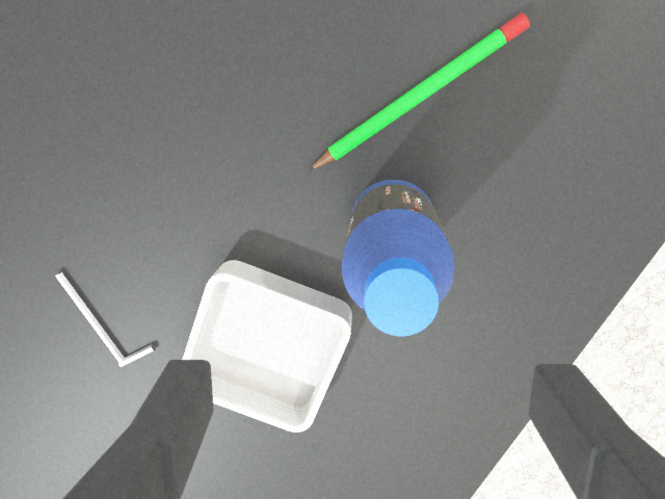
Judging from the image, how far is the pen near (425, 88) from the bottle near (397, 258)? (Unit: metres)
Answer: 0.124 m
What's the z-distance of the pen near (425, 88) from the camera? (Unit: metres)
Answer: 0.294 m
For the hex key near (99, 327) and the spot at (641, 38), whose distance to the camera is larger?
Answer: The hex key near (99, 327)
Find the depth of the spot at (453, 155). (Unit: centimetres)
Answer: 31.3 cm
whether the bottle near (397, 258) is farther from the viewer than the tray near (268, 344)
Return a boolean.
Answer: False
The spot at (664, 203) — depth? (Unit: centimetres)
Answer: 31.2 cm
